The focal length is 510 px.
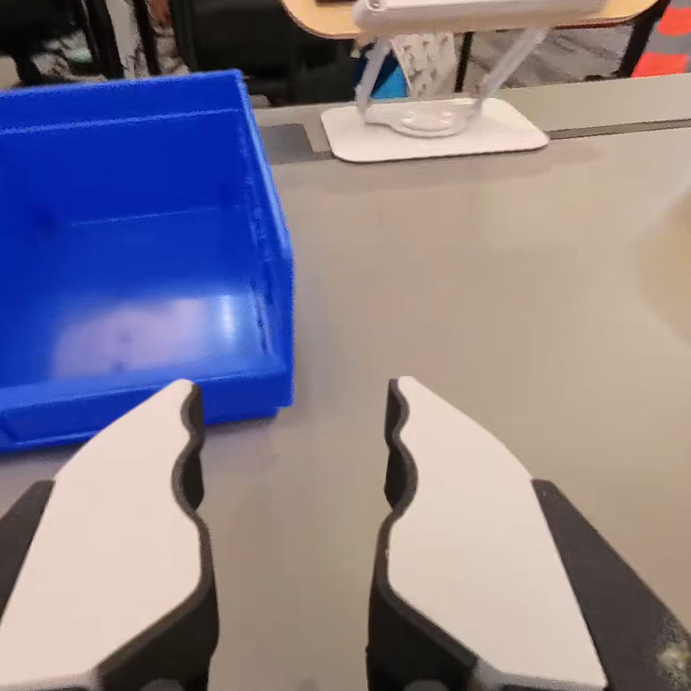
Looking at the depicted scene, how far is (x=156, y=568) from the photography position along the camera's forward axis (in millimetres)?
68

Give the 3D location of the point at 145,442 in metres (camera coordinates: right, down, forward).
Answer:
(-0.040, 0.020, 0.096)

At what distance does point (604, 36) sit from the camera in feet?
12.927

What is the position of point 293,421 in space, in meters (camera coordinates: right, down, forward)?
(-0.031, 0.044, 0.277)

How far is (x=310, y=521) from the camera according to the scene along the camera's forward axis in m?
0.228

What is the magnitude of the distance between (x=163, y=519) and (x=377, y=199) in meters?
0.446

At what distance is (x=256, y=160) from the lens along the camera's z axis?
30.6 centimetres

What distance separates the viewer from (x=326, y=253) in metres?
0.417

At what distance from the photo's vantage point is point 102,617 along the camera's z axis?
2.36 inches

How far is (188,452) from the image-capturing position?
9.4 centimetres

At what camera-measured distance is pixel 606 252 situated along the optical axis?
0.422m

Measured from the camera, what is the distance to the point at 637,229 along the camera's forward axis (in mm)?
449

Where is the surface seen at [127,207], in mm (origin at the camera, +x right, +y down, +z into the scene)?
(-196, -117, 454)
